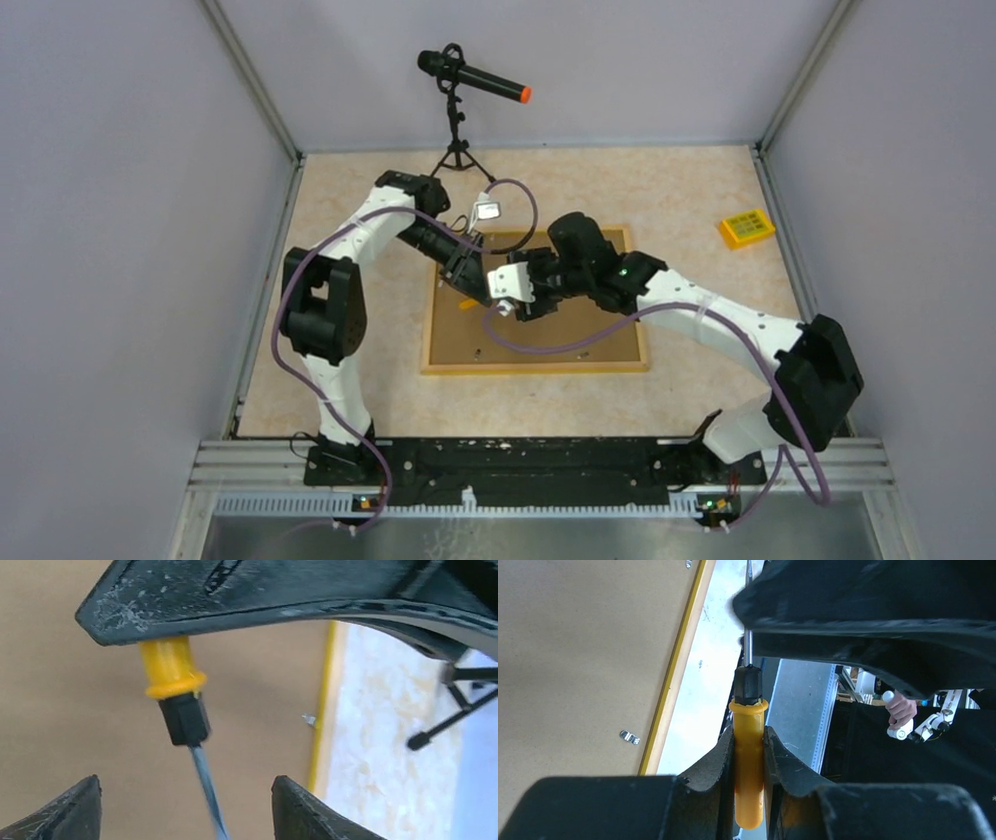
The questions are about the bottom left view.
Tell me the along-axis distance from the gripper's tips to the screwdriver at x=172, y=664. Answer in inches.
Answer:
0.6
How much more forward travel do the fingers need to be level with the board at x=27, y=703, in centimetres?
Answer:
10.6
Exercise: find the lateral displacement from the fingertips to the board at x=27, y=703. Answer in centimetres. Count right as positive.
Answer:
-9.9
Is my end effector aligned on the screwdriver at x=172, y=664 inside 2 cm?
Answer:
nope
